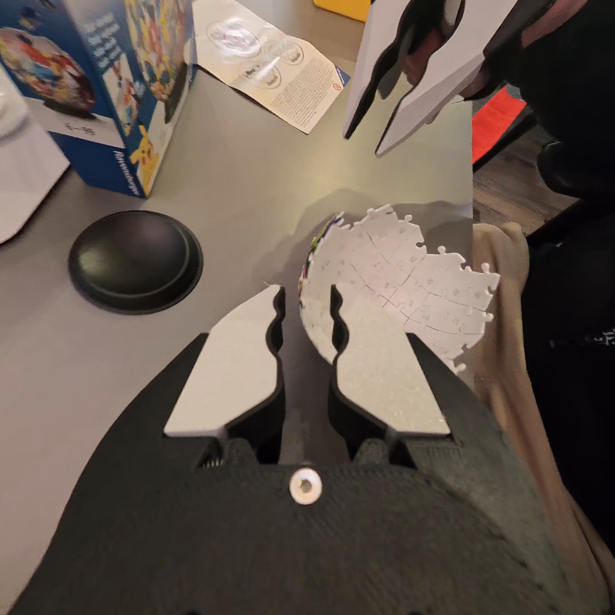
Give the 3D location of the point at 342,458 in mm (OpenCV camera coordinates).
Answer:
(27, 117, 199)

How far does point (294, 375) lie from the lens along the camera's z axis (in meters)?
0.21

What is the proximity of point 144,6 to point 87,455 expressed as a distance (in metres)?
0.29

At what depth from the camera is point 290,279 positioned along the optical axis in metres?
0.24

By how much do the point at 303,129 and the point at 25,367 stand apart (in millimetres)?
336

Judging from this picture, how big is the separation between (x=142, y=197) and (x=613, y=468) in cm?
46.6

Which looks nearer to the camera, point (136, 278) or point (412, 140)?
point (136, 278)

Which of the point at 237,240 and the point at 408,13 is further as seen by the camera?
the point at 237,240

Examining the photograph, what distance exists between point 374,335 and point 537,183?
2463 mm

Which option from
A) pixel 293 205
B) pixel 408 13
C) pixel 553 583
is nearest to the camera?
pixel 553 583

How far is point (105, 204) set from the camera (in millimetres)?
213

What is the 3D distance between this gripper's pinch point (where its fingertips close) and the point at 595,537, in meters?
0.36

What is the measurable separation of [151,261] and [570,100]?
0.41 m

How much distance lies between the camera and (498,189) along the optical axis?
1639 mm

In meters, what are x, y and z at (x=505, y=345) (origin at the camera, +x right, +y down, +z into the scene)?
(0.224, 0.043, 0.292)

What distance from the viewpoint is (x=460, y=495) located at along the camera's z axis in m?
0.05

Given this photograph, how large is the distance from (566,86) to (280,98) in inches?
11.35

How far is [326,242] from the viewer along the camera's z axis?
0.19 meters

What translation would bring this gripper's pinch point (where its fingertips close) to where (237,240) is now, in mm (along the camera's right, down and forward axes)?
(-64, -51, 93)

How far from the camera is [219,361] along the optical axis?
0.08m

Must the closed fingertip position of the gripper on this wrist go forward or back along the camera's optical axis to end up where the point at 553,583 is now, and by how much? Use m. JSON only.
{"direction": "back", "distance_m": 0.102}

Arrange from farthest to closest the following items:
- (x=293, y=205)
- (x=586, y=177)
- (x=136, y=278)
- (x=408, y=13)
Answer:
1. (x=586, y=177)
2. (x=293, y=205)
3. (x=136, y=278)
4. (x=408, y=13)

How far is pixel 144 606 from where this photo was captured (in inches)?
1.44

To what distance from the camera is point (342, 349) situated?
0.289 ft

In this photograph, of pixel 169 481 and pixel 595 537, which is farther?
pixel 595 537

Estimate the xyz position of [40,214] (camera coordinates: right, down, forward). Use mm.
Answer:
(-204, -71, 197)

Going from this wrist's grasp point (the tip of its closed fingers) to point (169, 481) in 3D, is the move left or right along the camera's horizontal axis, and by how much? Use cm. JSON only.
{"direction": "left", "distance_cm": 2.9}
